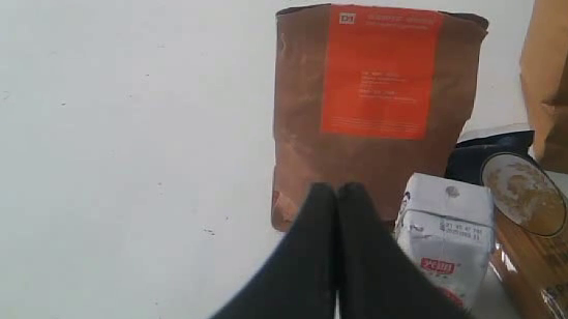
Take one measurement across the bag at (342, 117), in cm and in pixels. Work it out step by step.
Actual size ≈ 11.8 cm
Edges: (274, 115), (464, 123)
Size in pixels = √((464 - 274)² + (123 - 115)²) = 190 px
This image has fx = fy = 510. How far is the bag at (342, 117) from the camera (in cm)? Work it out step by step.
Distance = focal length × actual size / size in pixels = 510 × 11.8 / 190 = 31.7 cm
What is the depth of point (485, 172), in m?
0.389
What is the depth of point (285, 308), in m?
0.070
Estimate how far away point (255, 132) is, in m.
0.454
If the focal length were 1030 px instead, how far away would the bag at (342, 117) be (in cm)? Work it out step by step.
Distance = focal length × actual size / size in pixels = 1030 × 11.8 / 190 = 64.0 cm
